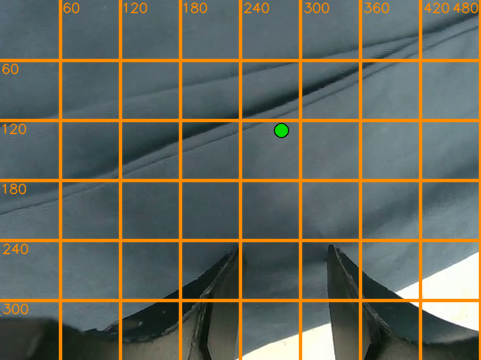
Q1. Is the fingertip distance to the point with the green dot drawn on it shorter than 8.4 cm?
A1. yes

